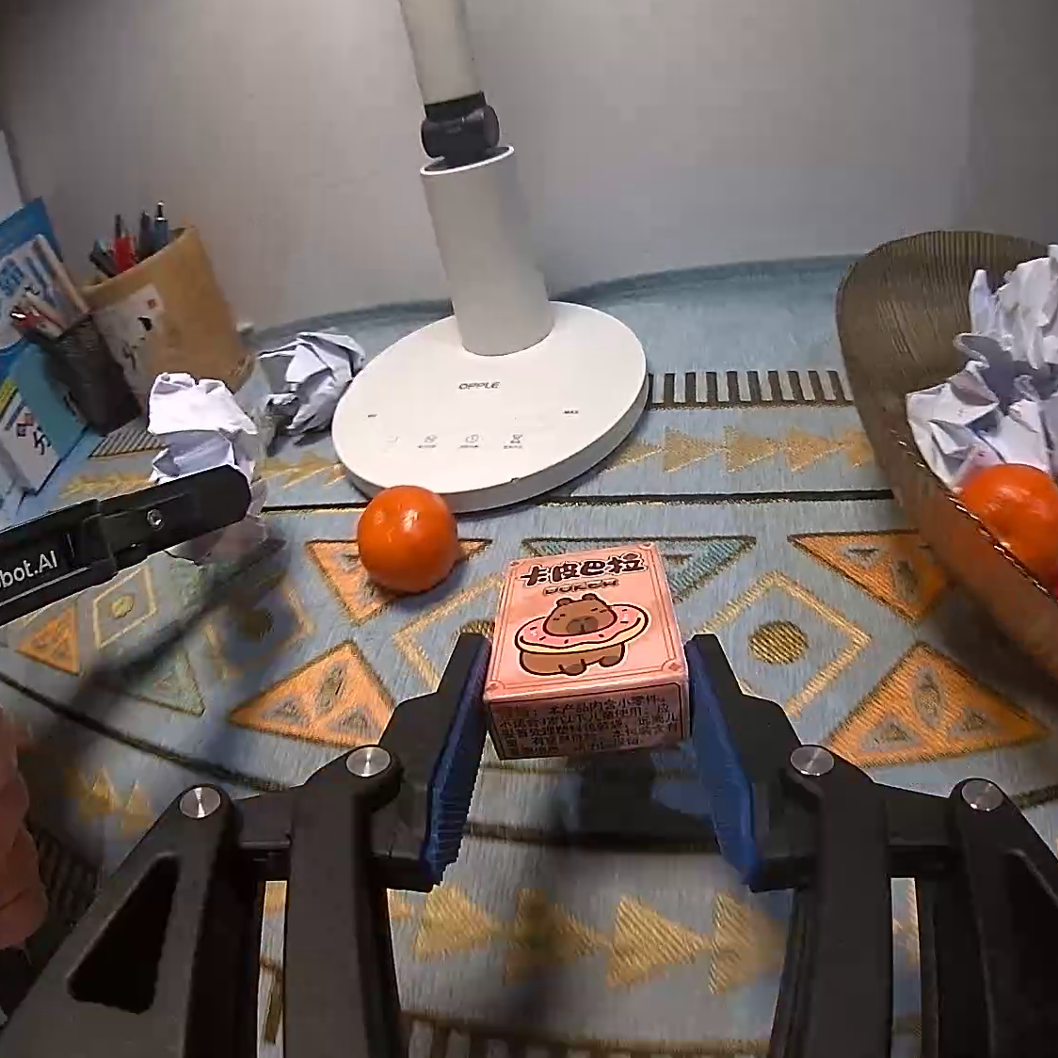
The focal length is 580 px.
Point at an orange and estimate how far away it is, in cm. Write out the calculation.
Pixel: (406, 537)
Endpoints: (396, 485), (418, 594)
Size in pixels = sqrt((418 - 396)^2 + (594 - 485)^2) = 111 px
Real size: about 4.0 cm
Depth = focal length * real size / size in pixels = 580 * 4.0 / 111 = 20.9 cm
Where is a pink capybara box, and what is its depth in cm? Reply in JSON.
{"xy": [583, 642], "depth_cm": 11.4}
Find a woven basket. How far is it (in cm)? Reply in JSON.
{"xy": [887, 363], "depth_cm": 21.1}
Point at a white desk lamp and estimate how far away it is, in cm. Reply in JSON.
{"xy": [490, 418], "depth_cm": 25.5}
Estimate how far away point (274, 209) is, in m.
0.316
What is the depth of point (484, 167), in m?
0.224
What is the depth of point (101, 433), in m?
0.364
